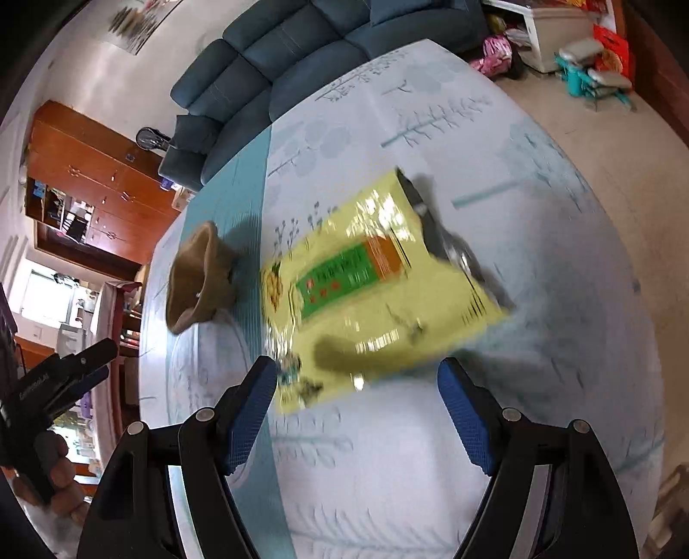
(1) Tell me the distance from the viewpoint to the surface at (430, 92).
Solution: The surface at (430, 92) sits 6.7 in from the camera.
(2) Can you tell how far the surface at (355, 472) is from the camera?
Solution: As far as I can tell, the surface at (355, 472) is 4.9 in from the camera.
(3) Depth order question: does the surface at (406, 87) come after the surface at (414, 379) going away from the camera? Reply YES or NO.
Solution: YES.
